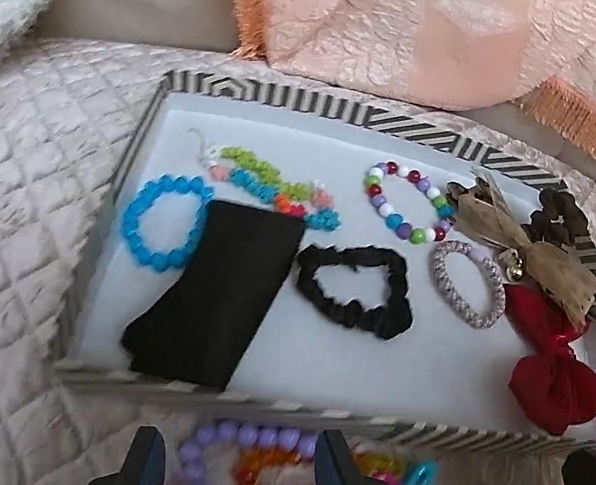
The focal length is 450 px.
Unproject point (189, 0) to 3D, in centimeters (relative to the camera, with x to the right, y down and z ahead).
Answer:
(-9.9, -25.3, 40.8)

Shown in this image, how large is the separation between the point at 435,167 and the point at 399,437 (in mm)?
229

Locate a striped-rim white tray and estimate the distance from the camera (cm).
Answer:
(339,115), 32.4 cm

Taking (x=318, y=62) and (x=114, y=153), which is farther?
(x=318, y=62)

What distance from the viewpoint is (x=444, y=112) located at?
1.443ft

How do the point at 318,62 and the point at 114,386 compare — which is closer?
the point at 114,386

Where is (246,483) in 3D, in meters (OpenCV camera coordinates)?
(-0.020, 0.099, 0.169)

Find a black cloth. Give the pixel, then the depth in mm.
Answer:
[222,295], 191 mm

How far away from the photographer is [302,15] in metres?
0.374

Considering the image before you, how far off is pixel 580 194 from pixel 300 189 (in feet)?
1.091

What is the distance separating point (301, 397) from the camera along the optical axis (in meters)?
0.203

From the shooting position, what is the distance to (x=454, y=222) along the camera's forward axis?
11.94 inches

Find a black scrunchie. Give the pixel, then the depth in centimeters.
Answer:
[354, 288], 25.1 centimeters

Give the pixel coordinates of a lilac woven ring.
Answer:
[467,281]

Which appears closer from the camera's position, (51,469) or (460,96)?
(51,469)

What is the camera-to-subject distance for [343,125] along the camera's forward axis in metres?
0.329

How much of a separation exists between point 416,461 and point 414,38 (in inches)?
13.95

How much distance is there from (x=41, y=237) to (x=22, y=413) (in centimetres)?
10.8

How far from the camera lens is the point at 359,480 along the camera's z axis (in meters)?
0.088

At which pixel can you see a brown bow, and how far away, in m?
(530, 251), 0.279 m

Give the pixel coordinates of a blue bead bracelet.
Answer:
(163, 222)

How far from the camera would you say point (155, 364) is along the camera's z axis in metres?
0.175

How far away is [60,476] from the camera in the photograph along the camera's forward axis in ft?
0.496
